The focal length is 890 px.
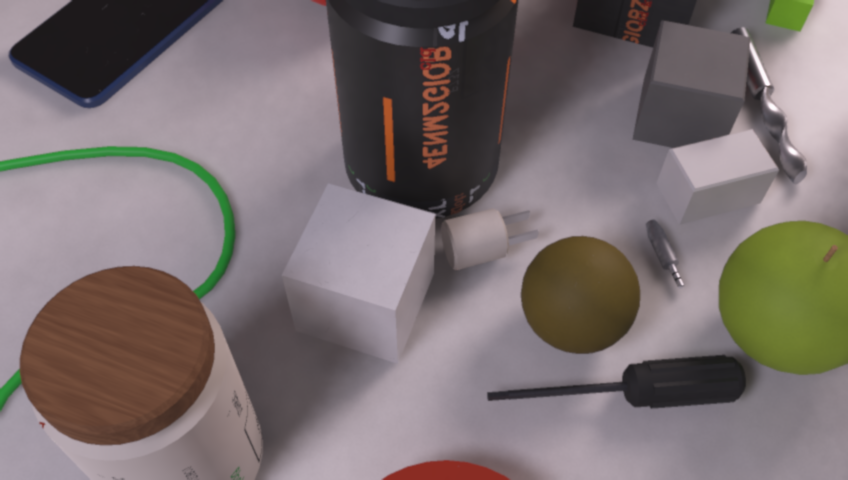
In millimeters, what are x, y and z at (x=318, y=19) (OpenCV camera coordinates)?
(-68, -141, 571)

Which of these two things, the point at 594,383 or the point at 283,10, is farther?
the point at 283,10

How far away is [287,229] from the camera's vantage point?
482mm

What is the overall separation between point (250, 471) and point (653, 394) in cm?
18.6

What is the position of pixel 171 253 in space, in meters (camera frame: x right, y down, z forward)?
(-0.134, 0.007, 0.474)

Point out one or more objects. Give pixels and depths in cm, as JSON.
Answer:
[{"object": "plug", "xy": [663, 250], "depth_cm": 46.6}]

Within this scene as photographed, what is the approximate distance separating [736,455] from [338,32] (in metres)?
0.266

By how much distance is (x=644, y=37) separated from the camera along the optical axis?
1.815 feet

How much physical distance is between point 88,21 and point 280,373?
0.274 metres

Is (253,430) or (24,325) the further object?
(24,325)

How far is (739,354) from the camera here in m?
0.443

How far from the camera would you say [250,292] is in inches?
18.15

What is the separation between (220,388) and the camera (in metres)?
0.327

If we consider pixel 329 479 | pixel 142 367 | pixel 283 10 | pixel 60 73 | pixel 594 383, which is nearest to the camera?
pixel 142 367

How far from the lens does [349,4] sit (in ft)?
1.243

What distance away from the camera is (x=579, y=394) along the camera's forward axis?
420 mm

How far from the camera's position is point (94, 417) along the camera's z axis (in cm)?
29.9

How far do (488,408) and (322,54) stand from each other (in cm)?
25.2
